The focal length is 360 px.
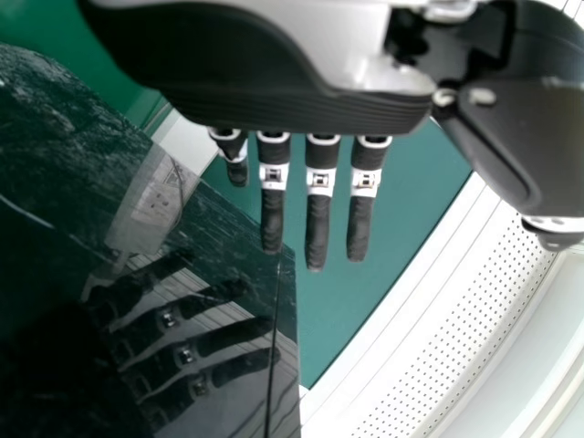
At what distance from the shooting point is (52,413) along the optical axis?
58 mm

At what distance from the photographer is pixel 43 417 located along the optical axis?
2.20 inches

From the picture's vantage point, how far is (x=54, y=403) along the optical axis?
2.38 inches

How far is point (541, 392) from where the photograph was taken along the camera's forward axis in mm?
686
